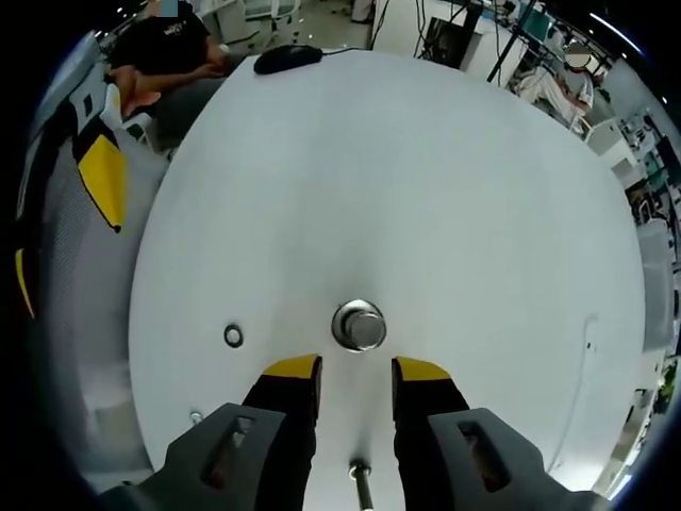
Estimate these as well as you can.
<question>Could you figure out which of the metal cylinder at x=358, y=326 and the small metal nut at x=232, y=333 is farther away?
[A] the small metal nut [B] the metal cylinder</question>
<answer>[A]</answer>
